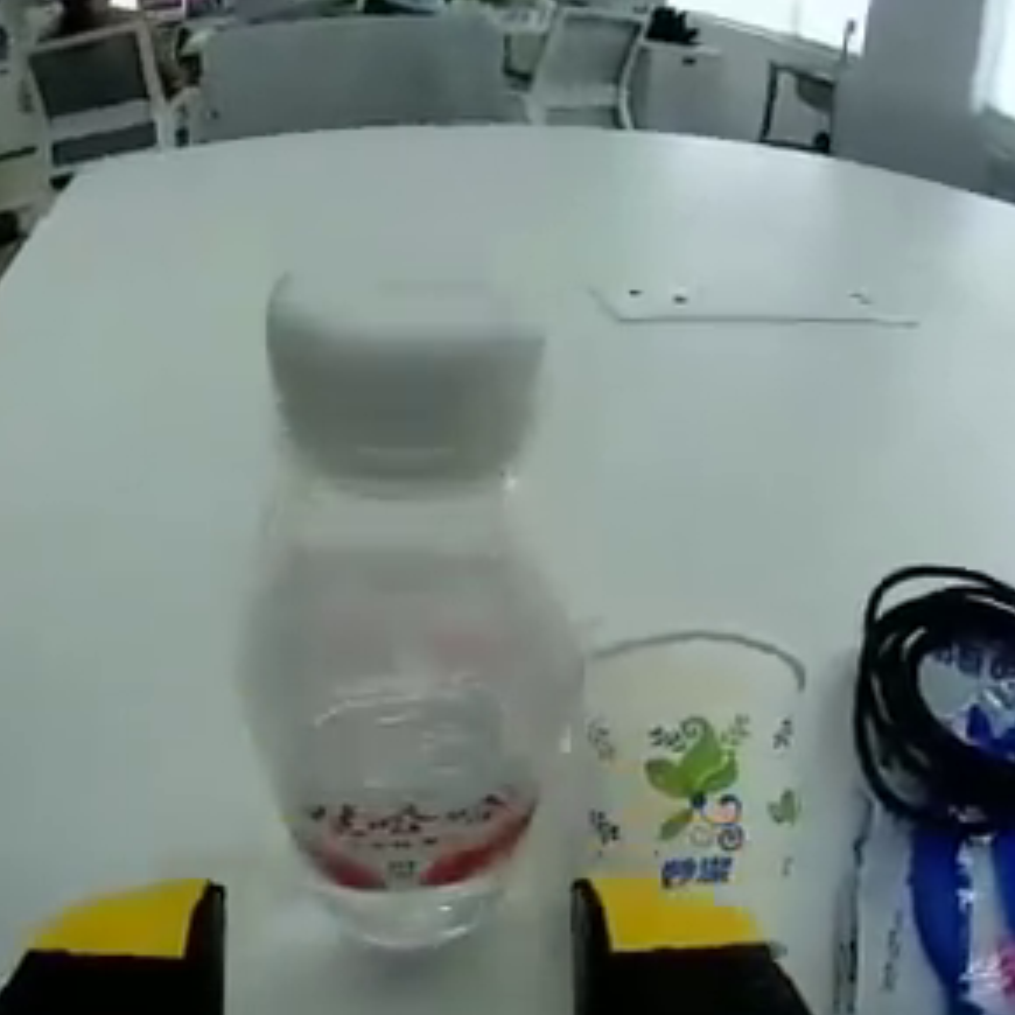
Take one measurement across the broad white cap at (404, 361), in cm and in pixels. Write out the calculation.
True size ≈ 2.1 cm
Opposite edges: (404, 285), (404, 477)
Apparent size = 477 - 285 = 192 px
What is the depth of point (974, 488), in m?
0.33
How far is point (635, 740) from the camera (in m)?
0.17
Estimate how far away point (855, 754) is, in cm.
22.0
